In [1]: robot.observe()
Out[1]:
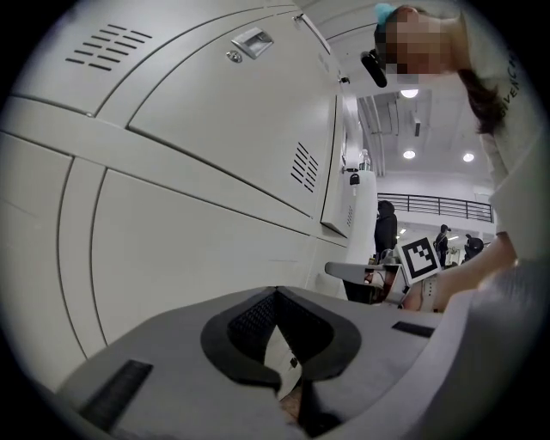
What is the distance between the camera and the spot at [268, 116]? ~13.7 cm
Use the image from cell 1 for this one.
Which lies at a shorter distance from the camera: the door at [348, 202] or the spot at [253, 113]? the spot at [253, 113]
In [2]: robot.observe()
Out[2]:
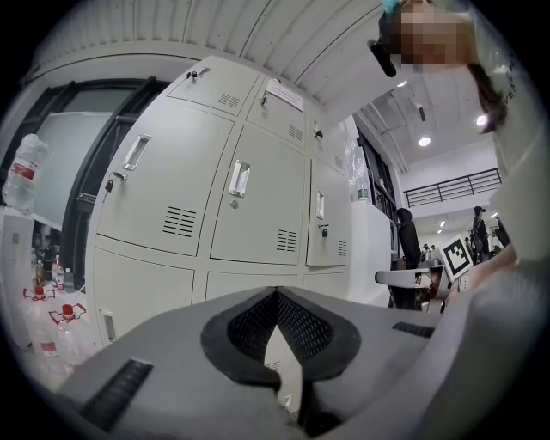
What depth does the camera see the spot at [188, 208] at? ~27.1 cm
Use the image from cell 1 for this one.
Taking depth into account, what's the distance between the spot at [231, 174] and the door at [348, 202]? ~36.6 cm
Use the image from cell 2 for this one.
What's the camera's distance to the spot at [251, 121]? ~39.0 cm
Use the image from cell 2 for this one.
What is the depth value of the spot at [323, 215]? ~47.3 cm
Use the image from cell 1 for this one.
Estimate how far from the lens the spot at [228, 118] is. ~10.4 cm
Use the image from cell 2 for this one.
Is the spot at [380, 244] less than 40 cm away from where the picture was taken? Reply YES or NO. NO
